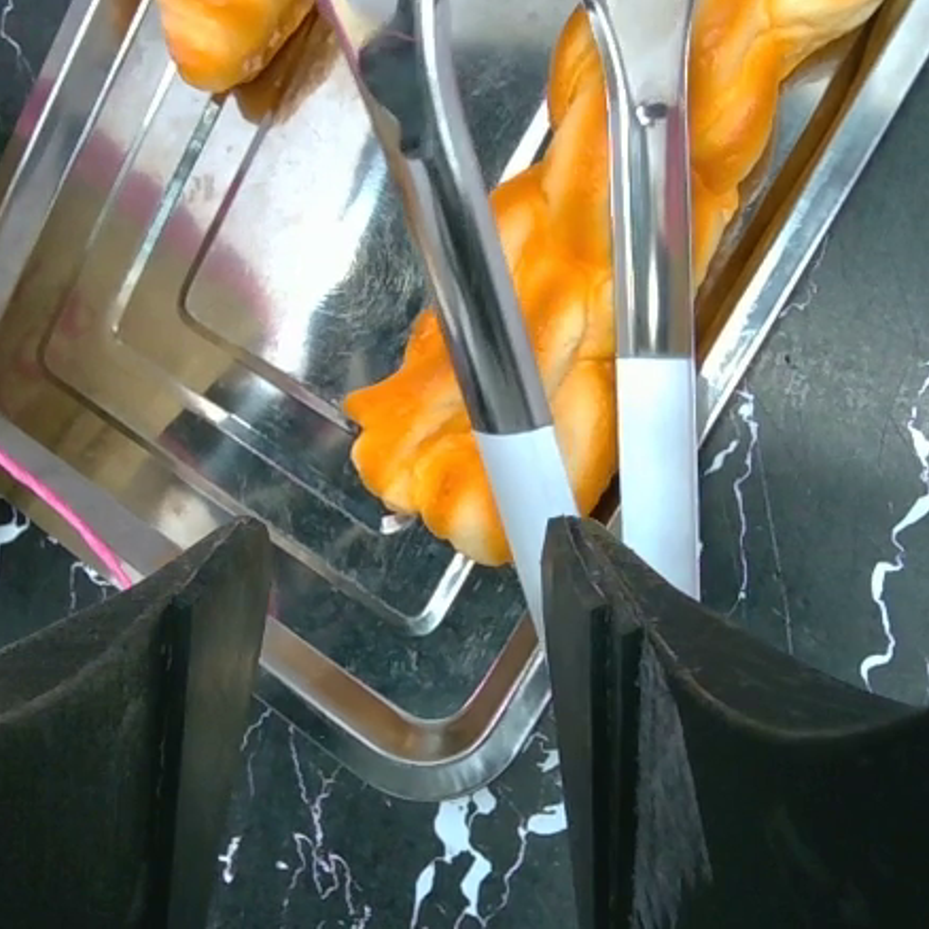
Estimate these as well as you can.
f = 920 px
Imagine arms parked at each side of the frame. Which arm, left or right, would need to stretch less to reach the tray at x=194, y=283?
left

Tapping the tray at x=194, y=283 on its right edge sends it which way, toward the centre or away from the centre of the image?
away from the centre

